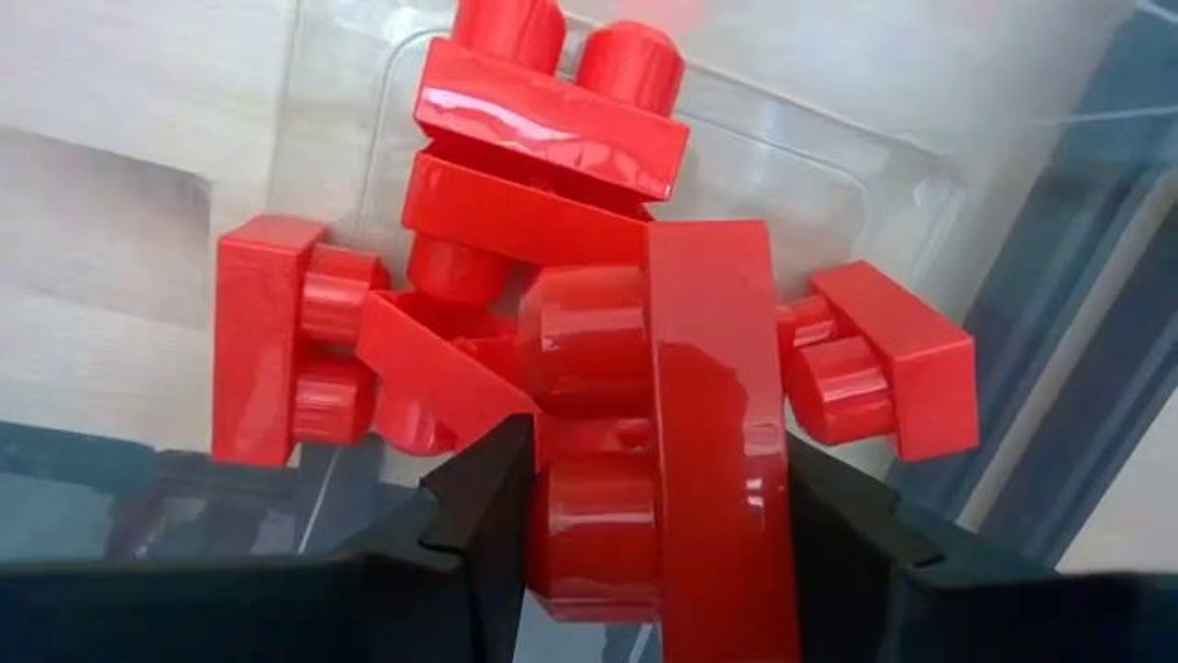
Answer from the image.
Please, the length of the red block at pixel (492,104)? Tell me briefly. 6.3 centimetres end to end.
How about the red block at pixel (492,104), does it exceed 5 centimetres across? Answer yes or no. no
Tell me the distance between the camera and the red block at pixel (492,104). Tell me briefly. 13.7 centimetres, roughly.
